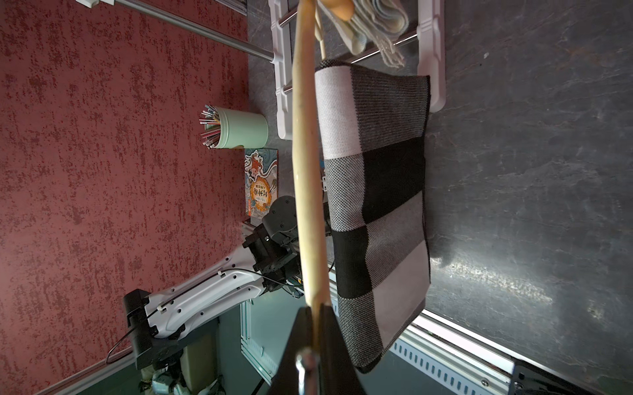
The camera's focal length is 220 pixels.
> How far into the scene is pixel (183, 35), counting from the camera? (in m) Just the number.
0.650
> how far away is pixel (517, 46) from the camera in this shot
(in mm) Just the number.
316
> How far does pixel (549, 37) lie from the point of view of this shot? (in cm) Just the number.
29.5
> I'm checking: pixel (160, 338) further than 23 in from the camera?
No
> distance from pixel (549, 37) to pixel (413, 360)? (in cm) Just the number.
56.4
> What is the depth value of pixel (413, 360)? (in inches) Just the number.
18.6
